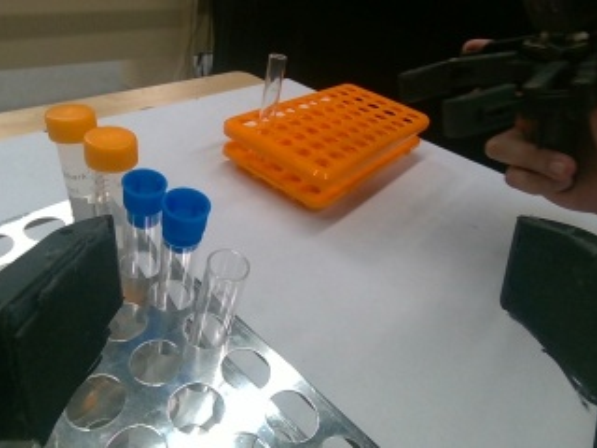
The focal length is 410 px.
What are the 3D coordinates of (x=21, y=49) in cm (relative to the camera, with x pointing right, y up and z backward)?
(-95.3, 60.1, -131.5)

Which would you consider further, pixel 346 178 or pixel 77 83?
pixel 77 83

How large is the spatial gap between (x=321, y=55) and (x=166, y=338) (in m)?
1.323

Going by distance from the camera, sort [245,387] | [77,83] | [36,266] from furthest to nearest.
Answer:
[77,83], [245,387], [36,266]

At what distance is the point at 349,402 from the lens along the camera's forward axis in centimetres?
23.3

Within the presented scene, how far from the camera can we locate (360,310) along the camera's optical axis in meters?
0.291

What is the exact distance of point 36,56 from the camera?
1.365 meters

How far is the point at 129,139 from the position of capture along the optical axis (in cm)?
16.0

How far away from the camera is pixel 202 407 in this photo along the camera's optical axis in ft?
0.445

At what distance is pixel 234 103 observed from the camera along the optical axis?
54.3 cm

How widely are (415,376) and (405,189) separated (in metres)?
0.235

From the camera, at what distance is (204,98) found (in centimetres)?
53.8

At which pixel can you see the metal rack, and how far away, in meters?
[155,374], 0.141 meters

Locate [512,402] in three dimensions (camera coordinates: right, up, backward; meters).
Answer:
(0.131, -0.110, -0.259)

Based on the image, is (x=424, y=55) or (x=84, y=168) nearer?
(x=84, y=168)

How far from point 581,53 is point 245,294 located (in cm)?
25.8

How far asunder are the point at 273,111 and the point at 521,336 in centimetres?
27.5

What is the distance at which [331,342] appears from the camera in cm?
26.3
